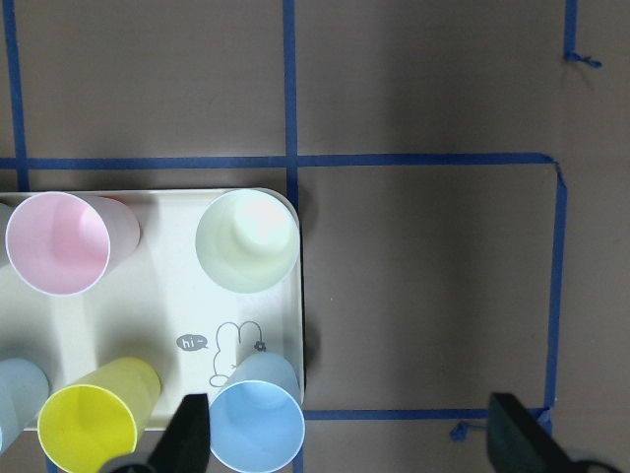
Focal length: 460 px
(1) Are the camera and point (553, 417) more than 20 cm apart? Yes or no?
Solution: Yes.
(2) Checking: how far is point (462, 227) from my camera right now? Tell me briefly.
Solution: The camera depth at point (462, 227) is 41 cm.
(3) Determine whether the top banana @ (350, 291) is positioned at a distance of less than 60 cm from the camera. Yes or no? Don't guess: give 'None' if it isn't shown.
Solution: None
